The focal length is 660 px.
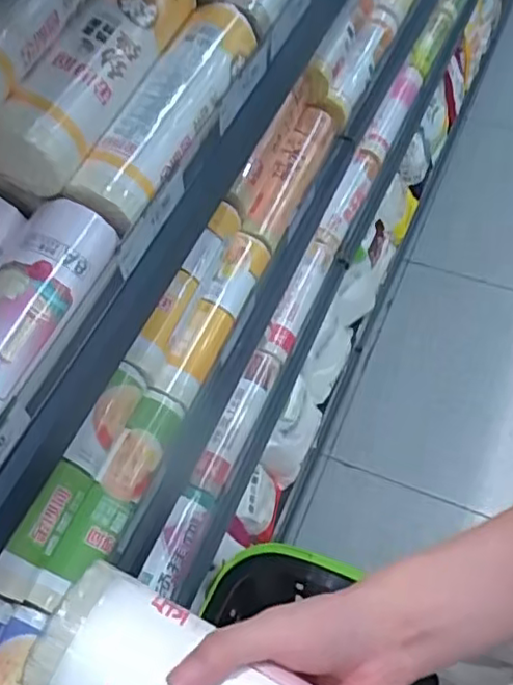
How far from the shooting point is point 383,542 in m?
1.53

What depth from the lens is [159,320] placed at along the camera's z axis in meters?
0.71

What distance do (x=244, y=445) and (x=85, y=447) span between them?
428 millimetres

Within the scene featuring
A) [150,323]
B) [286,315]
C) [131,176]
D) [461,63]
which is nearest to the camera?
[131,176]

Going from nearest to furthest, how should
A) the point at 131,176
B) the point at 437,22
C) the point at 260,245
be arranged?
the point at 131,176 → the point at 260,245 → the point at 437,22

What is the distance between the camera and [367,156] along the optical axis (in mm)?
1289

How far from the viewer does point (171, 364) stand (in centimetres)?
73.9

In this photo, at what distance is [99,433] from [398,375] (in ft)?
3.42

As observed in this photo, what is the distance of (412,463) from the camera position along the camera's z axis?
59.18 inches

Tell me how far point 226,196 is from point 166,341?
18.8 cm

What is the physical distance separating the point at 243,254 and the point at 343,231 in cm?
43.1

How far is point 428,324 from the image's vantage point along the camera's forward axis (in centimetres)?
167.8

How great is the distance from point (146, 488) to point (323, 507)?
0.89 m

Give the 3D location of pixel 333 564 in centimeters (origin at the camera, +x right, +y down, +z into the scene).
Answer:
(11.6, 33.2, 100.0)

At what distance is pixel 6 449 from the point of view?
434 mm

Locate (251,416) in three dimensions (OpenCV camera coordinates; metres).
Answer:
(-0.007, 0.117, 1.059)

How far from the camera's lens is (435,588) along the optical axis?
0.36 meters

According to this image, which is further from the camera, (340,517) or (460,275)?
(460,275)

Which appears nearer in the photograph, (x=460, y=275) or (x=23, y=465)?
(x=23, y=465)

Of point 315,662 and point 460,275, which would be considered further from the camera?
point 460,275

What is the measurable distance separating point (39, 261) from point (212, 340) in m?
0.34

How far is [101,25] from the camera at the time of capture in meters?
0.49

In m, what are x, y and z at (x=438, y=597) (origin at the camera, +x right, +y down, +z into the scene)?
(0.099, 0.138, 0.362)
